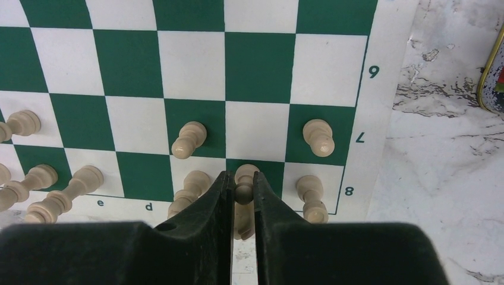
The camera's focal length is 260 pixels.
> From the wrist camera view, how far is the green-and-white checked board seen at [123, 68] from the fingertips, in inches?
3.7 inches.
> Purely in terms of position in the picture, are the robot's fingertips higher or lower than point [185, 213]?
Higher.
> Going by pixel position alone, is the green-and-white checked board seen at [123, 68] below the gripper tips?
No.
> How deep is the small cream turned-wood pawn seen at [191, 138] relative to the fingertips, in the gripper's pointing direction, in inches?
0.5 inches.
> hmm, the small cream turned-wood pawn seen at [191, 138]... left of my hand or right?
Left.
